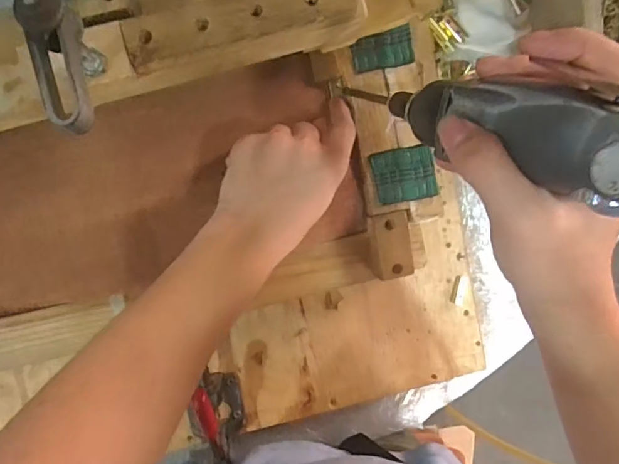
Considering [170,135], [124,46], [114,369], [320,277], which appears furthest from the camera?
[320,277]

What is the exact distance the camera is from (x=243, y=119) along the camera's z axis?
0.412 metres

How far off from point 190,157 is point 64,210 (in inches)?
4.47

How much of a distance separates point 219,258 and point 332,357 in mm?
227

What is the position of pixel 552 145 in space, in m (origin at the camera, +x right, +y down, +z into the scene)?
(0.113, -0.040, 0.237)

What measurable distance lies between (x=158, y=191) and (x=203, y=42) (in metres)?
0.130

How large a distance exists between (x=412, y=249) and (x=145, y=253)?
0.781 feet

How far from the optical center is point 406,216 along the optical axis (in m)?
0.439

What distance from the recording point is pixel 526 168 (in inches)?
9.89

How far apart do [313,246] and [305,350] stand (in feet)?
0.388

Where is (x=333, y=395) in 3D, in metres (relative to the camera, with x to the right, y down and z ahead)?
(0.025, 0.169, 0.509)

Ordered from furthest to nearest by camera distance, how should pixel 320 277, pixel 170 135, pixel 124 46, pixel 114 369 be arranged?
pixel 320 277, pixel 170 135, pixel 124 46, pixel 114 369

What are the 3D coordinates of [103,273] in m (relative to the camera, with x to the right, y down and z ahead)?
(-0.174, 0.035, 0.407)

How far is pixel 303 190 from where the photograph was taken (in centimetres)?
35.9

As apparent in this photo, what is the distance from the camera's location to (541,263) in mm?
259

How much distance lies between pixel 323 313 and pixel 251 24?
0.283m

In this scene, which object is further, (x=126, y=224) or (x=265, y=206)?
(x=126, y=224)

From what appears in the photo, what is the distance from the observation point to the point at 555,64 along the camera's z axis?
244 millimetres

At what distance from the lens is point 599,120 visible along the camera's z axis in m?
0.216

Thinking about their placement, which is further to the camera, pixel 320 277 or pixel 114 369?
pixel 320 277

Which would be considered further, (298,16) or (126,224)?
(126,224)

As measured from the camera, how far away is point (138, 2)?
0.383 metres

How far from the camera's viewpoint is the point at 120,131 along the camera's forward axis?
386mm
